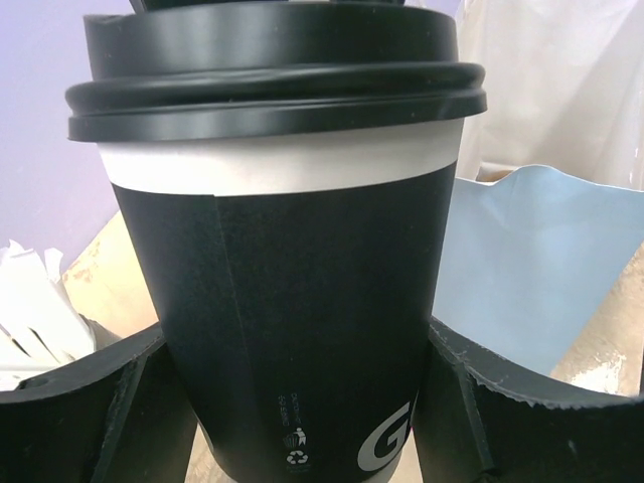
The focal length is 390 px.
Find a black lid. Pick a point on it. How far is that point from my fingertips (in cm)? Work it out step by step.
Where the fingertips would meet: pixel (306, 309), depth ~ 14.8 cm
Black lid: pixel (245, 69), depth ~ 5.5 cm
Ahead = object depth - fingertip depth = 5.5 - 14.8 = -9.3 cm
Right of the fingertips ~ -0.4 cm
Down from the fingertips ~ -4.9 cm
Distance = sqrt(ahead**2 + right**2 + down**2) = sqrt((-9.3)**2 + (-0.4)**2 + (-4.9)**2) = 10.5 cm
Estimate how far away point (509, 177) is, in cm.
16.9
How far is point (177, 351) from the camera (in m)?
0.091
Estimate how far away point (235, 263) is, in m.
0.069
